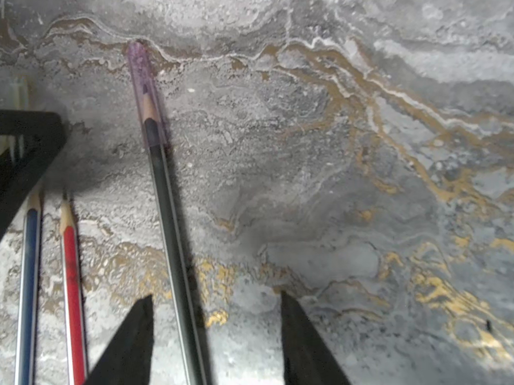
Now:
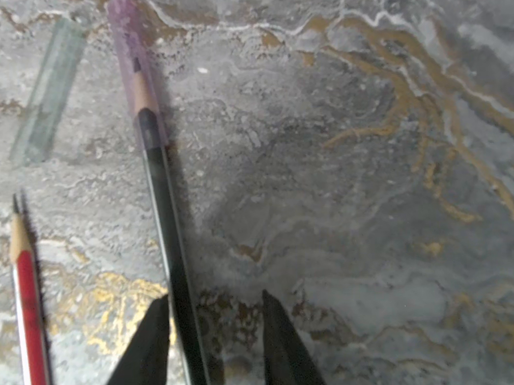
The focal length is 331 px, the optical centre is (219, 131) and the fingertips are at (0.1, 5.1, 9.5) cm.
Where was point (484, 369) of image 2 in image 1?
[414, 316]
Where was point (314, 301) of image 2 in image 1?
[275, 261]
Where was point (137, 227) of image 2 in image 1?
[146, 207]
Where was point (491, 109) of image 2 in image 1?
[404, 102]
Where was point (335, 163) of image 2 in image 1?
[287, 152]
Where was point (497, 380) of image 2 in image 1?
[426, 327]
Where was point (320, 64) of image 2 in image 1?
[273, 79]
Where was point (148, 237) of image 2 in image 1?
[153, 214]
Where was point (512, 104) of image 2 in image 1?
[421, 97]
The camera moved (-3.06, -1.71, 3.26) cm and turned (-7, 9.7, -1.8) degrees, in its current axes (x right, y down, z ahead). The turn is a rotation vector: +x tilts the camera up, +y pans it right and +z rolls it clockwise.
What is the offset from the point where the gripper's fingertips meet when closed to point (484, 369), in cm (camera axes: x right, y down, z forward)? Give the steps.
In image 1: (414, 316)
Lens distortion: small
Corrected for the turn = (414, 316) rotated by (7, -9.7, 1.8) degrees = (332, 259)
Shift in x = 332 - 484 = -152 px
Pixels from centre = 332 - 219 = 113 px
Depth = (focal length · move right - pixels from centre · move ahead) / shift = (331 · (-3.06) - 113 · 3.26) / (-152) = (-1012.86 - 368.38) / (-152) = -1381.24 / (-152) = 9.1 cm
Right of the camera ≈ 7.3 cm
Down from the camera ≈ 6.1 cm
From the fingertips = (right, down, depth) - fingertips = (7.3, 6.1, 9.1) - (0.1, 5.1, 9.5) = (7.2, 1.0, -0.4) cm
Between the fingers? no
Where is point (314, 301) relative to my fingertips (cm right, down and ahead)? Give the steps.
In image 1: (275, 261)
Lens distortion: small
Corrected for the turn = (275, 261) rotated by (7, -9.7, 1.8) degrees = (214, 216)
Shift in x = 214 - 314 = -100 px
Pixels from centre = 214 - 219 = -5 px
Depth = (focal length · move right - pixels from centre · move ahead) / shift = (331 · (-3.06) - (-5) · 3.26) / (-100) = (-1012.86 - (-16.3)) / (-100) = -996.56 / (-100) = 10.0 cm
Right of the camera ≈ 2.9 cm
Down from the camera ≈ 4.8 cm
From the fingertips = (right, down, depth) - fingertips = (2.9, 4.8, 10.0) - (0.1, 5.1, 9.5) = (2.8, -0.3, 0.5) cm
Between the fingers? maybe
